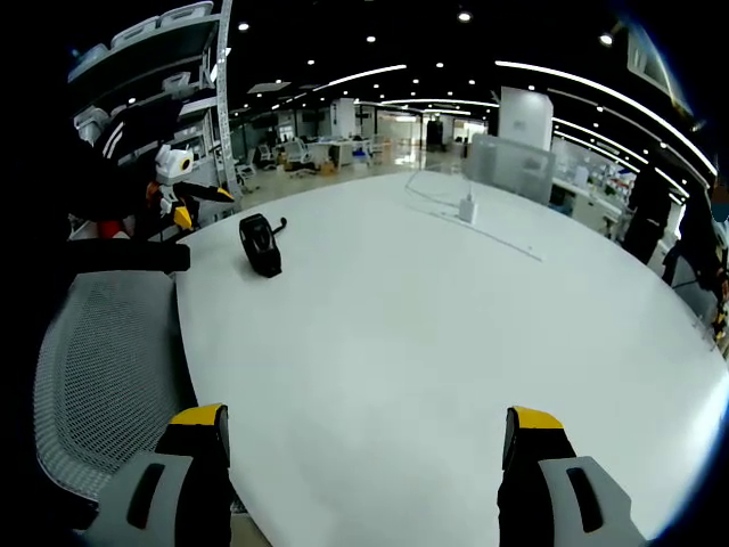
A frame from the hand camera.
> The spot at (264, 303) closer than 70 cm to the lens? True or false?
True
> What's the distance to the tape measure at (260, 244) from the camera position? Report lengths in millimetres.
The tape measure at (260, 244) sits about 346 mm away.
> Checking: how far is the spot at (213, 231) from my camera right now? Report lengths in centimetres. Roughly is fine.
It's about 54 cm away.
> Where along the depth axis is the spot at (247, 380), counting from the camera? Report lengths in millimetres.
Estimated at 215 mm.
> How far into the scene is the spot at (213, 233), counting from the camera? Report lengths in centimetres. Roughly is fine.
Around 53 cm.
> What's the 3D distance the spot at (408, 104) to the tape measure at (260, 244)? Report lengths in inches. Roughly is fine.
~250 in
